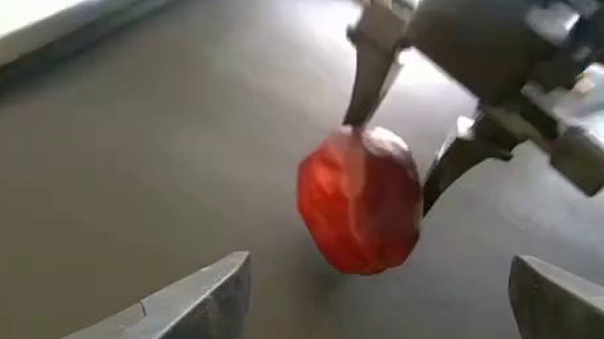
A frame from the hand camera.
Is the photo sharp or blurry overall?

Somewhat blurry

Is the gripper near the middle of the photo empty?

No, it is holding a red object.

At what distance from the camera does the apple seen at 360,200 appear? Use a full sentence.

The estimated depth of the apple seen at 360,200 from the camera is 8.2 inches.

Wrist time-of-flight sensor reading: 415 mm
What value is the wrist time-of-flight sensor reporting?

415 mm

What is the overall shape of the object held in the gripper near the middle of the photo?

Roundish, with faceted sides

